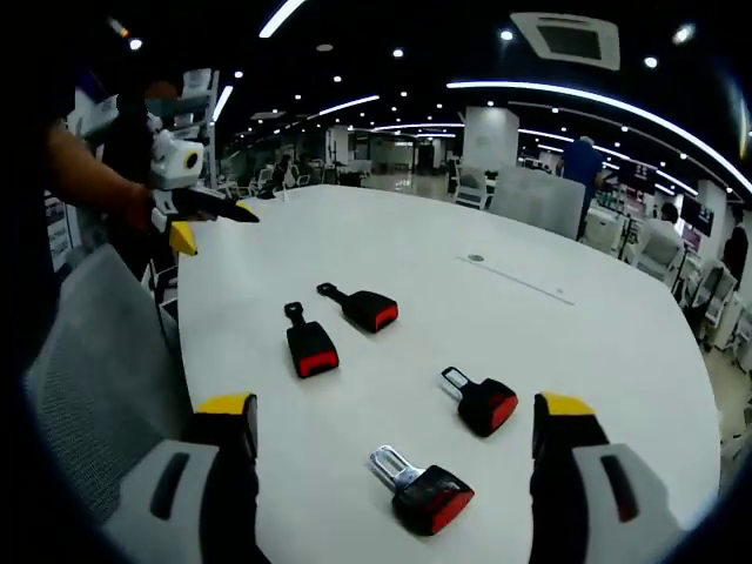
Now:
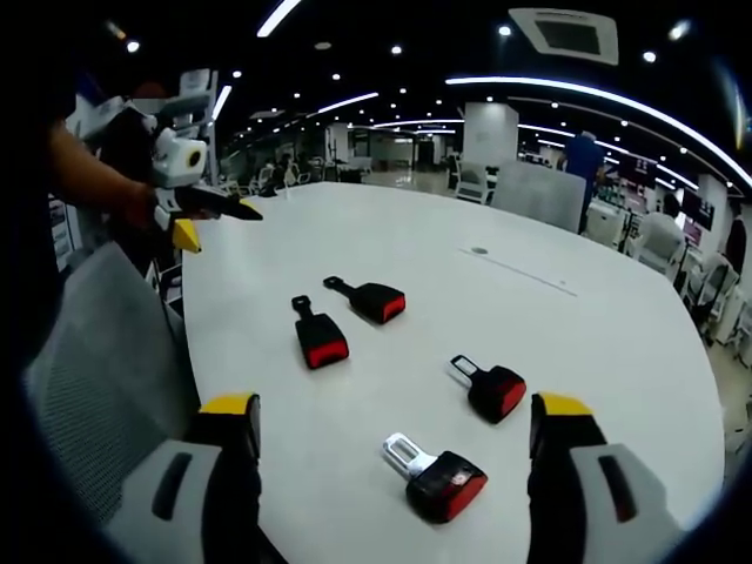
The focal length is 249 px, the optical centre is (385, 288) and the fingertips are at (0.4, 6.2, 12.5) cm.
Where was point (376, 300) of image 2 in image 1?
[368, 308]
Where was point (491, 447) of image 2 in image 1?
[480, 460]
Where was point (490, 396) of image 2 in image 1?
[481, 410]
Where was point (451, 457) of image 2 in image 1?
[437, 471]
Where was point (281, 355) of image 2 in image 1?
[272, 362]
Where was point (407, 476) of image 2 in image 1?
[393, 488]
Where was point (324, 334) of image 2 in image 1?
[315, 343]
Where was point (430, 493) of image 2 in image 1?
[416, 507]
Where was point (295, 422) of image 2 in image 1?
[285, 430]
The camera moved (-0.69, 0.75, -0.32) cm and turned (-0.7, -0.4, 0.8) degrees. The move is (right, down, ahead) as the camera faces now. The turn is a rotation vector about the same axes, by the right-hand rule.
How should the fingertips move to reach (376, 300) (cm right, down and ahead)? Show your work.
In image 1: (368, 308)
Lens distortion: small
Corrected for the turn = (368, 308) rotated by (0.7, 0.4, -0.8) degrees = (370, 305)
Disparity in x = 370 - 376 = -6 px, too small to triangulate
Depth ≈ 32.9 cm
Right of the camera = (x - centre x) * depth / focal length = (376 - 385) * 32.9 / 249 = -1.2 cm
Down from the camera = (y - centre y) * depth / focal length = (300 - 288) * 32.9 / 249 = 1.6 cm
From the fingertips = (right, down, depth) - fingertips = (-1.2, 1.6, 32.9) - (0.4, 6.2, 12.5) = (-1.6, -4.6, 20.4) cm
Between the fingers? no
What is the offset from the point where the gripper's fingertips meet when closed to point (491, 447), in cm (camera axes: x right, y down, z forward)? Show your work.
In image 1: (480, 460)
Lens distortion: too large to triangulate
Depth ≈ 17.6 cm
Right of the camera ≈ 9.6 cm
Down from the camera ≈ 14.3 cm
From the fingertips = (right, down, depth) - fingertips = (9.6, 14.3, 17.6) - (0.4, 6.2, 12.5) = (9.2, 8.1, 5.1) cm
Between the fingers? no
